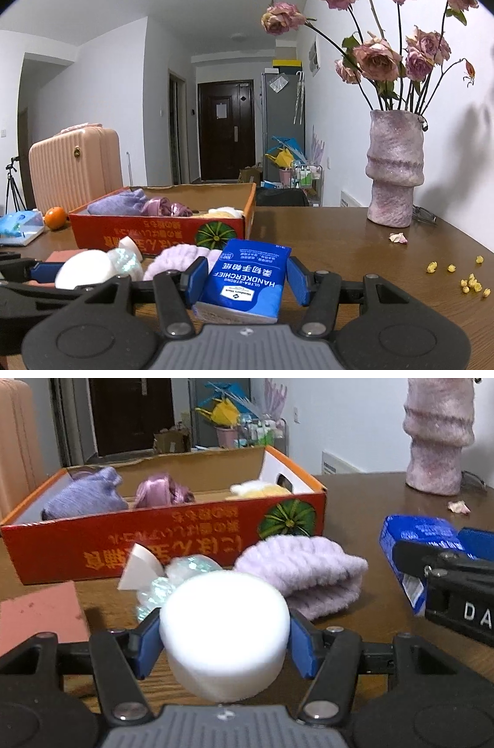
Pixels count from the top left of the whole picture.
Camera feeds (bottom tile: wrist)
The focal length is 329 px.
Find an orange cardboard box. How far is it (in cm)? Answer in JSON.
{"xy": [159, 545], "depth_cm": 30.1}
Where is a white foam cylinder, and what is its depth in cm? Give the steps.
Pixel: (225, 628)
Endpoints: (160, 636), (289, 636)
Size in pixels = 289 - 160 = 129 px
True size ~ 5.2 cm
Distance = focal length * true size / size in pixels = 329 * 5.2 / 129 = 13.3 cm
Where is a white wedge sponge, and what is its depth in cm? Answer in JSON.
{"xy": [139, 569], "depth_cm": 28.7}
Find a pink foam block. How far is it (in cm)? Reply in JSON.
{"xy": [43, 619], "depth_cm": 20.6}
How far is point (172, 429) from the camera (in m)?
4.25
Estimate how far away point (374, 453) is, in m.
1.05
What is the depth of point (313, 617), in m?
0.23
